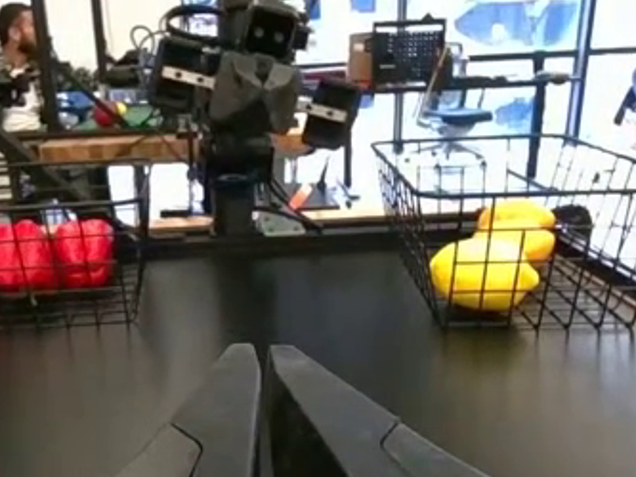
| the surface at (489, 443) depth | 39.9 cm |
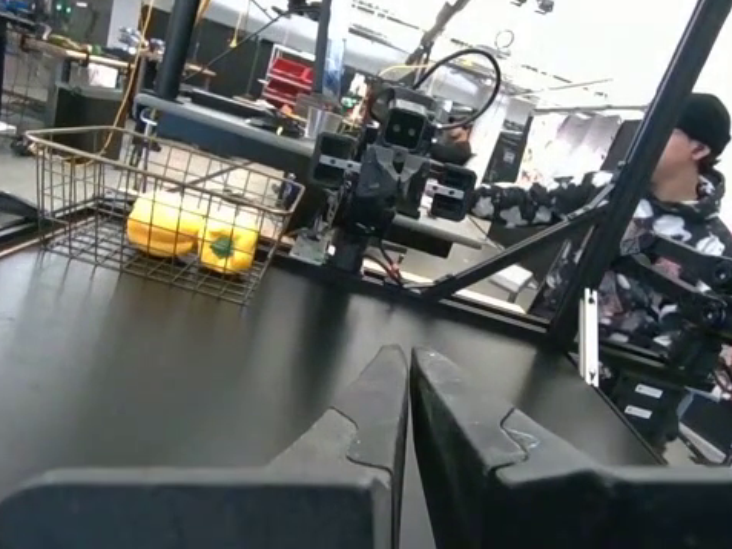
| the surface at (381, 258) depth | 84.2 cm |
